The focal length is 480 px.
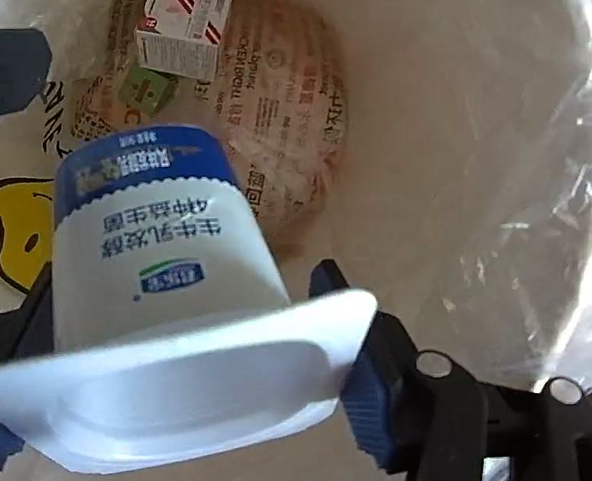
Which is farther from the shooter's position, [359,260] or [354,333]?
[359,260]

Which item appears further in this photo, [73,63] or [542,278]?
[73,63]

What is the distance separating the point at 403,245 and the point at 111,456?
120mm

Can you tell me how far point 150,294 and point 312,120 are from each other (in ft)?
0.965

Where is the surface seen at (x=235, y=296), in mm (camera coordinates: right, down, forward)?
(-9, 9, 76)

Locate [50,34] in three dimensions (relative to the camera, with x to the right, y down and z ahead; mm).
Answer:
(-135, -113, 226)

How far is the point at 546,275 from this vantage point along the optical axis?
92mm

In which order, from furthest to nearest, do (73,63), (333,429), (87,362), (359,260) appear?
1. (73,63)
2. (359,260)
3. (333,429)
4. (87,362)

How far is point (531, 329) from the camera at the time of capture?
0.094 meters

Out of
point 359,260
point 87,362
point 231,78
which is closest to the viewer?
point 87,362

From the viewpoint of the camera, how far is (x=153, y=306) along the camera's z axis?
7.1 cm

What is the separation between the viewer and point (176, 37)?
25.5 cm

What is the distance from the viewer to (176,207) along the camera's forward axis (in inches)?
3.29

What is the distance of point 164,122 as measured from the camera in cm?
34.5

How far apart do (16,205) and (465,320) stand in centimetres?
22.3

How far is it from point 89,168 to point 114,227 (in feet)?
0.057

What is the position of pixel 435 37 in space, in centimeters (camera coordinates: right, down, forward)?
(4.8, -6.3, 14.3)

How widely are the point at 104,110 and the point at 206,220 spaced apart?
0.920 feet

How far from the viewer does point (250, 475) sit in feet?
0.457

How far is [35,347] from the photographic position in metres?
0.079

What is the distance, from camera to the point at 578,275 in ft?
0.278

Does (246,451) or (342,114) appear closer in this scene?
(246,451)
